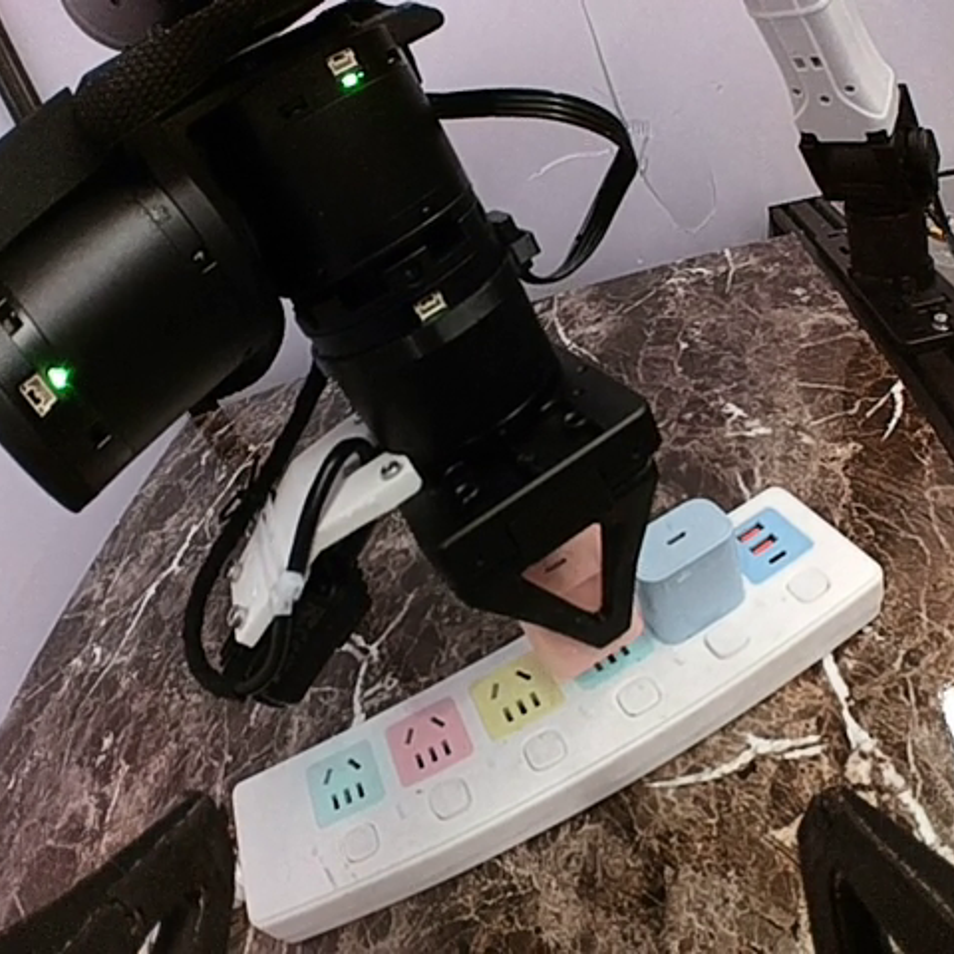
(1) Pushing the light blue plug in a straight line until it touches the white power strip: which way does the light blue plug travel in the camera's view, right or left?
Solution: left
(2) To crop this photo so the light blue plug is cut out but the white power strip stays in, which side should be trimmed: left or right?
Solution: right
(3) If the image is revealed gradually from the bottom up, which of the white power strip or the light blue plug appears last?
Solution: the light blue plug
